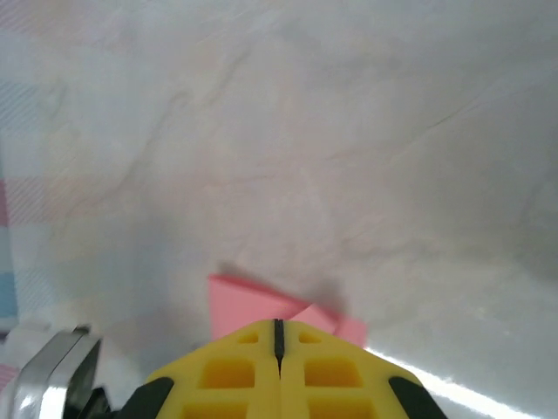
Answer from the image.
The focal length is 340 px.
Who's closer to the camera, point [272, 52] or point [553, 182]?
Point [553, 182].
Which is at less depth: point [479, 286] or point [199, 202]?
Point [479, 286].
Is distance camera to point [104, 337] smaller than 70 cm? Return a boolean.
True
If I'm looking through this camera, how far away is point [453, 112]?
11.1 cm.
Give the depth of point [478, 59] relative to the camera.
10.5 cm.
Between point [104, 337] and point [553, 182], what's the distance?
37.5 cm.
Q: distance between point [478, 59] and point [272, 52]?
8.8 cm.
